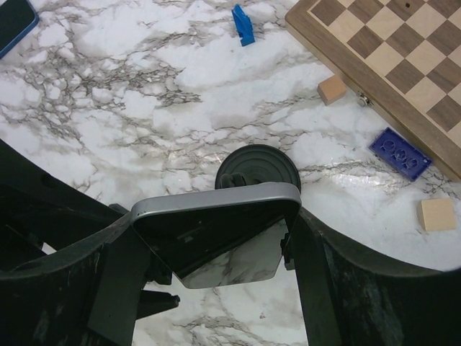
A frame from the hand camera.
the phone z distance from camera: 5 inches
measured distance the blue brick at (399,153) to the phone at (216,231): 12 inches
